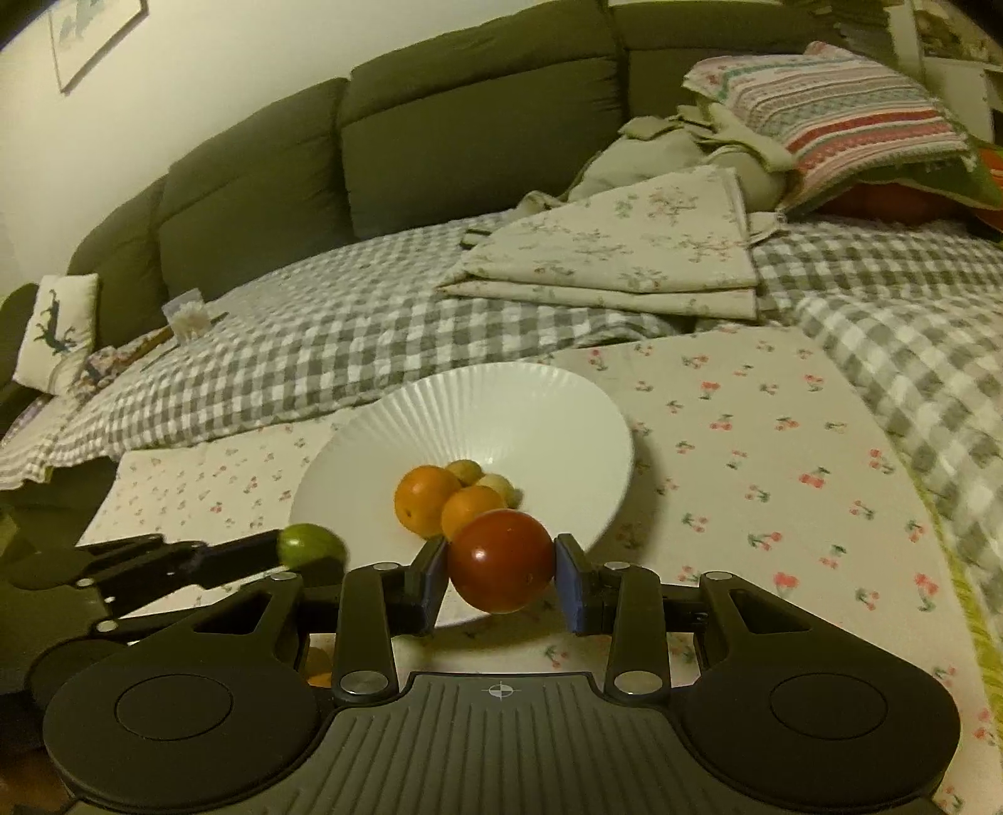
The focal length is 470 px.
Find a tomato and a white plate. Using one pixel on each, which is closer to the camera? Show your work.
Tomato: at (499, 562), depth ≈ 12.4 cm
White plate: at (538, 425), depth ≈ 31.1 cm
Comparison: 12.4 < 31.1
Answer: tomato
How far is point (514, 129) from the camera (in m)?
0.717
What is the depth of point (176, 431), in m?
0.478
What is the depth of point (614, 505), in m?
0.216
